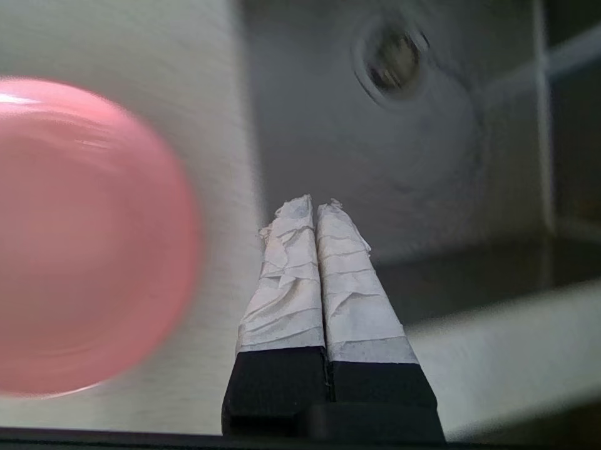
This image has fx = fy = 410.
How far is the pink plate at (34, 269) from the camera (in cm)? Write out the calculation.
Actual size ~ 19.3 cm
Endpoints: (34, 80), (34, 394)
Apparent size = 394 - 80 = 314 px
Distance from the camera = focal length * actual size / apparent size = 410 * 19.3 / 314 = 25.2 cm
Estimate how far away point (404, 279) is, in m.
0.487
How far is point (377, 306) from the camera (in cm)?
8.3
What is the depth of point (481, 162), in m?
0.599
